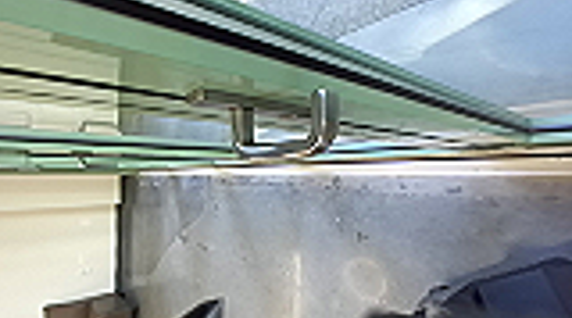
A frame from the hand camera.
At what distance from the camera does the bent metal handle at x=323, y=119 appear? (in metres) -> 0.285 metres from the camera.
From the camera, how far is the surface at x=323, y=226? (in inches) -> The camera is 66.9 inches from the surface at x=323, y=226.
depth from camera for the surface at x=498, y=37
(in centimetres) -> The depth is 110.8 centimetres.
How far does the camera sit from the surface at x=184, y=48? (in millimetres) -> Maybe 225 millimetres.
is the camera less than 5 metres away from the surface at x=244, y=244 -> Yes
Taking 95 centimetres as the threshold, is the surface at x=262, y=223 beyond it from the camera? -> Yes
